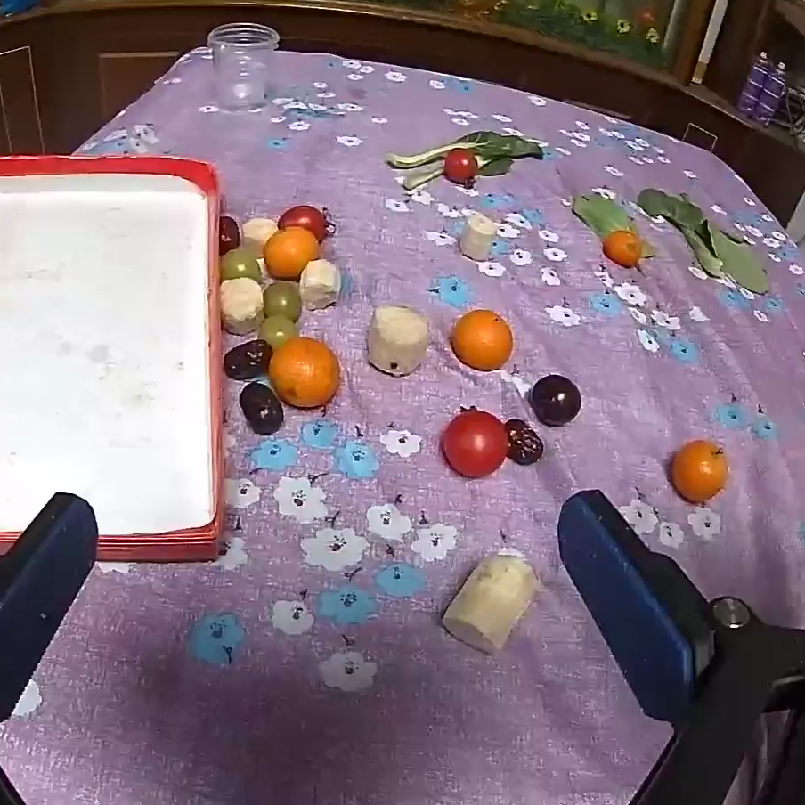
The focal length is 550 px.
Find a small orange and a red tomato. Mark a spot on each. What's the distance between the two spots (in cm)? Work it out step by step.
Small orange: pixel (697, 469), depth ≈ 24.8 cm
Red tomato: pixel (475, 437), depth ≈ 25.2 cm
Offset across the image ≈ 13.8 cm
Depth offset = 25.2 − 24.8 = 0.4 cm
Straight-line distance = √(offset across the image² + depth offset²) = √(13.8² + 0.4²) = 13.8 cm
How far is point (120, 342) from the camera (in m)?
0.29
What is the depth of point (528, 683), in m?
0.18
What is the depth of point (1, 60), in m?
1.13
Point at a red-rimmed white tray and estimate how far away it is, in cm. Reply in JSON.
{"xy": [39, 345], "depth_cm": 28.1}
